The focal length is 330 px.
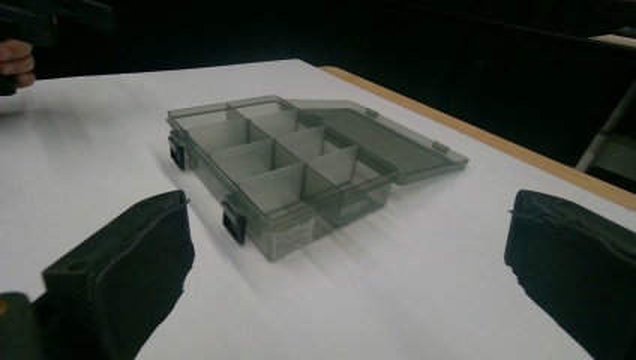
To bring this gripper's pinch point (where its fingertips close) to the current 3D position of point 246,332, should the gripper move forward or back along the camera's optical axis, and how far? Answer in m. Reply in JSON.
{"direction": "forward", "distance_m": 0.076}

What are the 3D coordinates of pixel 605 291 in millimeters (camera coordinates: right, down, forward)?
(55, 21, 62)

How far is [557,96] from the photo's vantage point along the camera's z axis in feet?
4.36

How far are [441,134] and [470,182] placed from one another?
0.385ft

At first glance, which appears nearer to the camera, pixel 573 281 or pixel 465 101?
pixel 573 281

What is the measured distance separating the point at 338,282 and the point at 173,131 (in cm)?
20.7

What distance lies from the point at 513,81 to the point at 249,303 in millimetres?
1525

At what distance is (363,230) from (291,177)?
0.07 metres

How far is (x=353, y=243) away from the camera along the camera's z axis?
25.9 centimetres

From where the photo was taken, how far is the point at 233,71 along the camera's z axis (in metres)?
0.59

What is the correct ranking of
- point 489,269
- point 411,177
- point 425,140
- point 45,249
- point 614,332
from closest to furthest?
point 614,332
point 45,249
point 489,269
point 411,177
point 425,140

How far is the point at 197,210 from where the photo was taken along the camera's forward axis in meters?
0.27

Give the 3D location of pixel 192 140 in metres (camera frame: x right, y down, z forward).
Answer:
(-0.109, -0.035, 0.285)

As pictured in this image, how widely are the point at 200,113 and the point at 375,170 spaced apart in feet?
0.63

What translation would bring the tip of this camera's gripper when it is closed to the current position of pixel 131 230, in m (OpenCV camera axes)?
(-0.047, 0.004, -0.046)

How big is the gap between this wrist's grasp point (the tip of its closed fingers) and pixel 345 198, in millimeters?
131

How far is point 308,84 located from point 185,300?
1.485ft

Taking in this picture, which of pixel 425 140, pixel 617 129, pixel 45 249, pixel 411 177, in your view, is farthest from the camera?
pixel 617 129

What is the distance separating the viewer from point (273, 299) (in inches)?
8.25

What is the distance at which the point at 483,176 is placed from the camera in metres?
0.38

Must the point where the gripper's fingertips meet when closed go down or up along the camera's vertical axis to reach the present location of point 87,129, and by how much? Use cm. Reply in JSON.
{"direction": "up", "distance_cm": 6.2}

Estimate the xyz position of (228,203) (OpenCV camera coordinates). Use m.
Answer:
(-0.064, 0.017, 0.236)

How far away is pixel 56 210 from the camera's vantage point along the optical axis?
252mm

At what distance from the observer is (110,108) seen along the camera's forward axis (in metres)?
0.41

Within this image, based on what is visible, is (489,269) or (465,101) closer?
(489,269)

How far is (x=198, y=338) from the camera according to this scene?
0.599 feet
